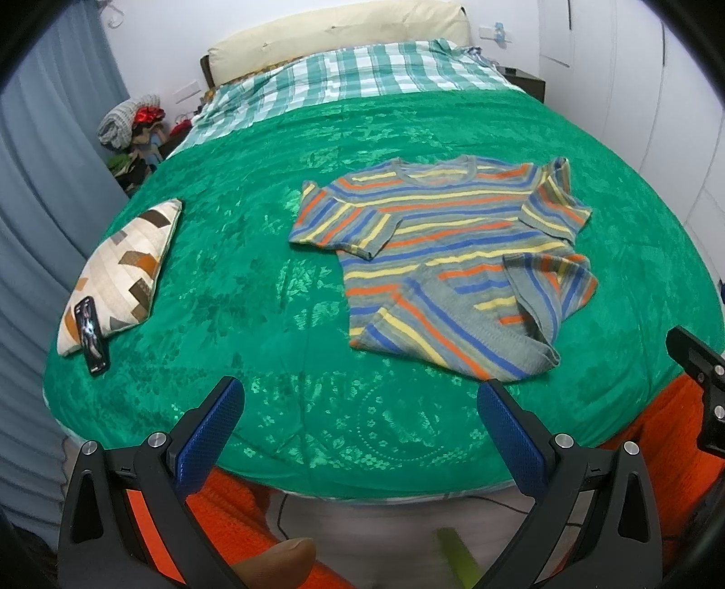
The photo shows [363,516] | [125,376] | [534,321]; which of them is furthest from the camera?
[363,516]

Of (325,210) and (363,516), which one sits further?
(363,516)

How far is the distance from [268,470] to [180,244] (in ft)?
1.64

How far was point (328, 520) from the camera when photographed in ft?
1.87

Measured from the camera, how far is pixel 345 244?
0.40 metres

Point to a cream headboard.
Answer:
[345, 33]

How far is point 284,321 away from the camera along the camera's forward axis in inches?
13.91

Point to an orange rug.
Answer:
[227,516]

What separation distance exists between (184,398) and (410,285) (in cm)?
34.0

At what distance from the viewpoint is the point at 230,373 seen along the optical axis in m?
0.32

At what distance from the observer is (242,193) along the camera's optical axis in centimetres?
58.0

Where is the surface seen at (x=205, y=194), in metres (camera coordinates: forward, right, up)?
(0.628, -0.410, 0.286)

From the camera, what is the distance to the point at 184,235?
53.9 cm

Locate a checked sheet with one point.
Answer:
(362, 74)

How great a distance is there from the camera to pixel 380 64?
1060mm

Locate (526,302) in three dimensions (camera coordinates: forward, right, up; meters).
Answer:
(0.292, 0.201, -0.002)

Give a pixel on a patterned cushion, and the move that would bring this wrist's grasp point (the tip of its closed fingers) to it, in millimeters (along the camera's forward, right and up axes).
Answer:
(122,272), offset (277, -474, 93)

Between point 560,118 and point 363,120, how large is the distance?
708 millimetres

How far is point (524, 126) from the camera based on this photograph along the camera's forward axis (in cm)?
58.6

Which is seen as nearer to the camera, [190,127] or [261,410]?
[261,410]

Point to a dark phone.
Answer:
(92, 335)

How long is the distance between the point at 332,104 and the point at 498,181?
0.79m

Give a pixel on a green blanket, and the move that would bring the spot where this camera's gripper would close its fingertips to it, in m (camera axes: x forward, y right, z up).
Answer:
(253,281), offset (0.275, -0.160, 0.065)
